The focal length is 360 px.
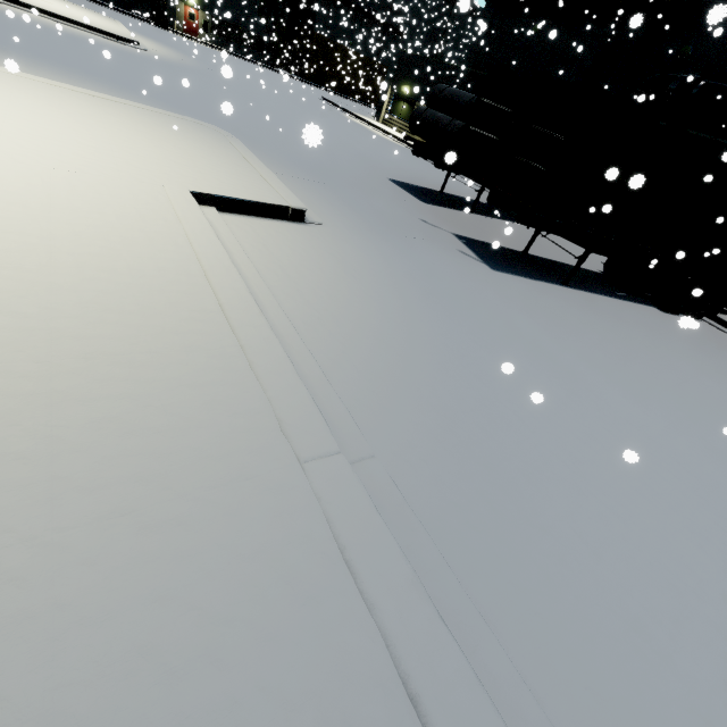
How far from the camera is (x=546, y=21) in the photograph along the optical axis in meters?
19.5

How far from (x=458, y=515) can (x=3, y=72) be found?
11104mm

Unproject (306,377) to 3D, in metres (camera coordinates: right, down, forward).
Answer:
(-0.53, 0.13, 3.38)

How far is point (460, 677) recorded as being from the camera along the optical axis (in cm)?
175

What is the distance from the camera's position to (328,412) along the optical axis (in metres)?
3.13

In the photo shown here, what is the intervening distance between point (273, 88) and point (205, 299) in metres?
30.5

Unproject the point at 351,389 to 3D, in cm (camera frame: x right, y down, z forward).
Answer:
(-12, 25, 360)

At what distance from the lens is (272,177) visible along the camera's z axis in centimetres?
733

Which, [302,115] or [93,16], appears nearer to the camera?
[302,115]

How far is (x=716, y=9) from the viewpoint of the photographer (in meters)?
3.42

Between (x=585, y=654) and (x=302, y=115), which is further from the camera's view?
(x=302, y=115)

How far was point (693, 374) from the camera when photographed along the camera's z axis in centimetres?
744

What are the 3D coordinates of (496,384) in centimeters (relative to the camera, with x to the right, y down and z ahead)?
(168, 26, 456)

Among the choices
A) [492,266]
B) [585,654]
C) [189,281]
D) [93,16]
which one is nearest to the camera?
[585,654]

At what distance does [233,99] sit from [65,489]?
750 inches

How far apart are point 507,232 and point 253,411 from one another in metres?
7.15

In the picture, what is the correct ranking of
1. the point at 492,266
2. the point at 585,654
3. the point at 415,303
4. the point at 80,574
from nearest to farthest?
the point at 80,574
the point at 585,654
the point at 415,303
the point at 492,266

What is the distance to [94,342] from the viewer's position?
2.65 m

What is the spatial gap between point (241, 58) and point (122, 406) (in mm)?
53409

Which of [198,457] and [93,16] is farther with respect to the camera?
[93,16]

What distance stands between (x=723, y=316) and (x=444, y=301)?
41.3ft

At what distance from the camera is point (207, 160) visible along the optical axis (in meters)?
6.93

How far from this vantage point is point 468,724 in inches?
63.8
